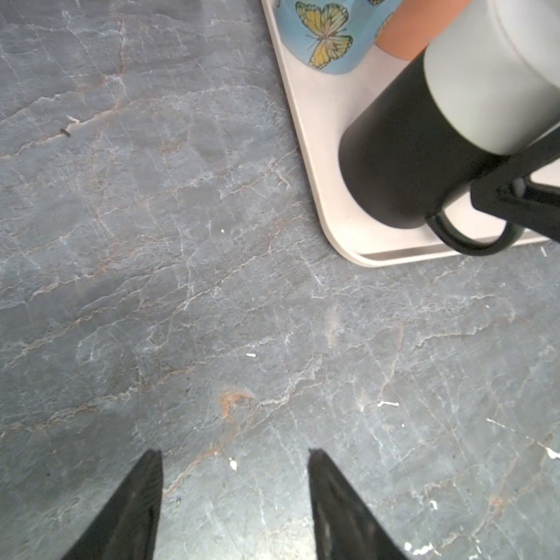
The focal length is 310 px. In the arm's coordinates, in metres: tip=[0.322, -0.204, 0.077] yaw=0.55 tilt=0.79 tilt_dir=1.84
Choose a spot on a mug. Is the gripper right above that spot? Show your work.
Mug: pixel (416, 160)
Spot straight below the gripper: (195, 433)
Offset right in the image ≈ 0.115 m
Offset up in the image ≈ 0.138 m
Image right, in the arm's axes = (cos(yaw), sin(yaw)) = (cos(0.55), sin(0.55)) = (0.853, 0.523)
Image up, in the arm's axes = (-sin(yaw), cos(yaw)) = (-0.523, 0.853)
Move = offset right * image right + offset up * image up = 0.115 * (0.853, 0.523) + 0.138 * (-0.523, 0.853) = (0.026, 0.178) m
Target = tip + move = (0.322, -0.204) + (0.026, 0.178) = (0.348, -0.026) m
Distance to move = sqrt(0.026^2 + 0.178^2) = 0.180 m
Lined up (within 0.02 m)? 0.180 >= 0.02, so no
